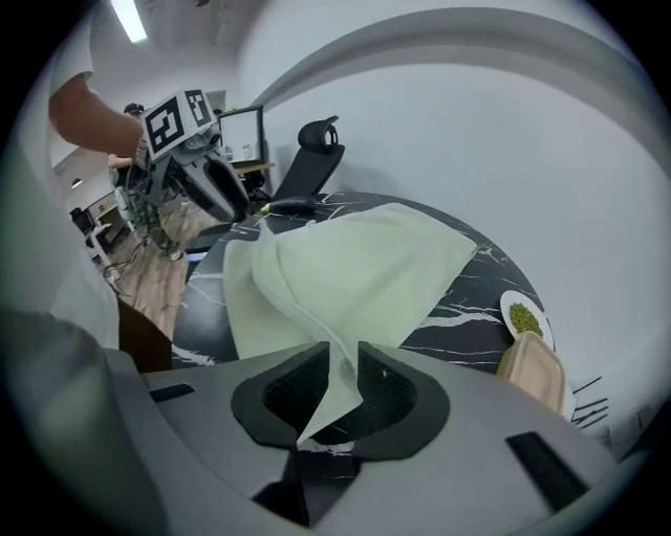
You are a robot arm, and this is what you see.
* **the spot at pixel column 436, row 319 depth from viewpoint (inches):** 7.9
* **the spot at pixel column 253, row 315 distance to camera (inches):** 7.4
* **the spot at pixel column 331, row 231 depth from viewpoint (inches):** 13.8
* **depth margin the spot at pixel column 328, row 120 over the spot at pixel column 274, row 345 (inches):** 15.2
* **camera-to-spot at pixel column 471, row 338 distance (inches):** 7.0
* **Euclidean the spot at pixel column 436, row 319–the spot at pixel column 253, row 315 (inches):** 10.0
* **the spot at pixel column 343, row 118 distance from lens (inches):** 30.0
